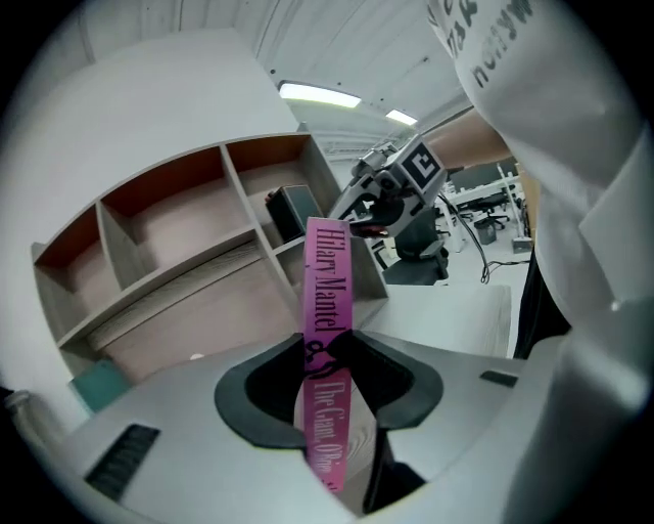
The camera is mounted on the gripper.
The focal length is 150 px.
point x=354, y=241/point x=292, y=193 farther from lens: Point x=354, y=241
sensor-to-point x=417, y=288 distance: 41.3 cm
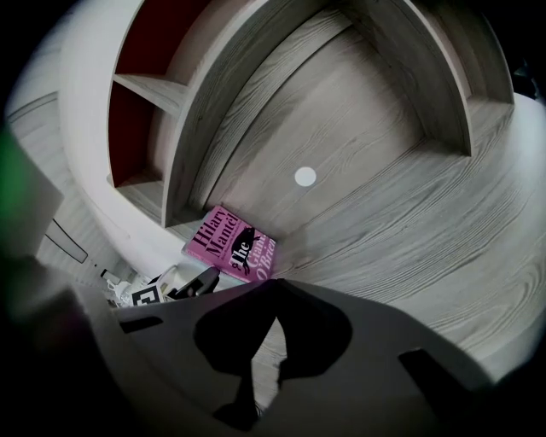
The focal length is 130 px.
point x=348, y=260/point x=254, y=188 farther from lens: Point x=254, y=188
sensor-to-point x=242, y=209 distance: 38.6 cm
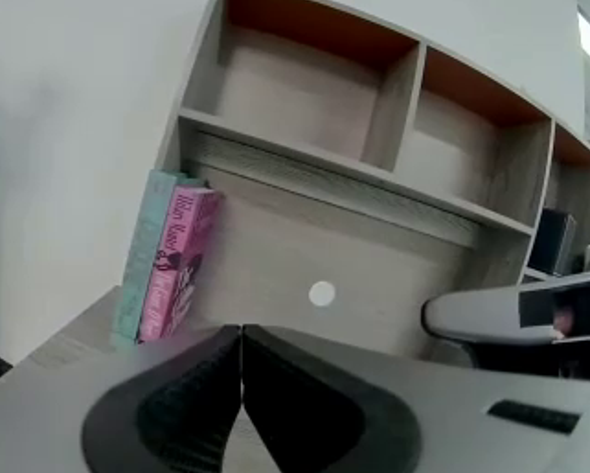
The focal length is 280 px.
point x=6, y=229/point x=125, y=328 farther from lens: Point x=6, y=229
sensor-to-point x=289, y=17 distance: 35.9 cm
